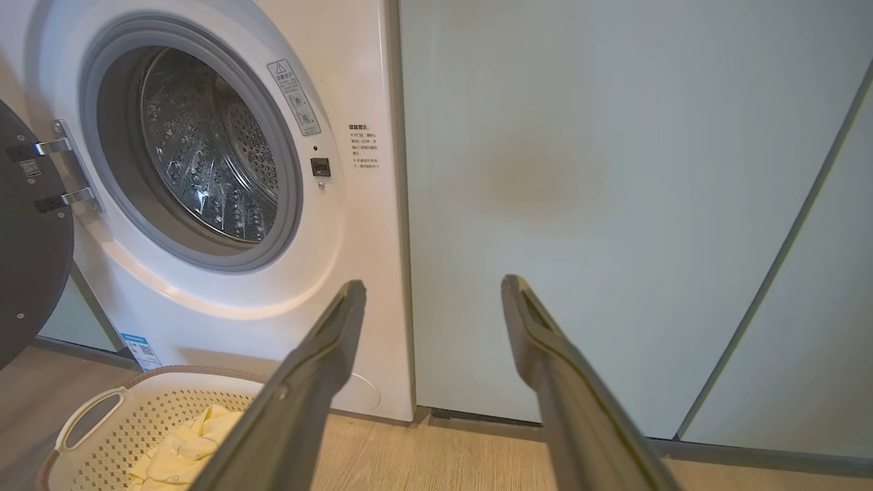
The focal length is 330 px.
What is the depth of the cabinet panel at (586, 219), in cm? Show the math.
Real span ≈ 40.6 cm
Edge pixels: (410, 219), (794, 219)
Span in the image = 794 - 410 = 384 px
Distance = focal length · real span / span in the image = 330 · 40.6 / 384 = 34.9 cm
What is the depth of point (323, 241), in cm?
44.9
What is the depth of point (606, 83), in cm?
29.7
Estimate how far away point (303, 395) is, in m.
0.068
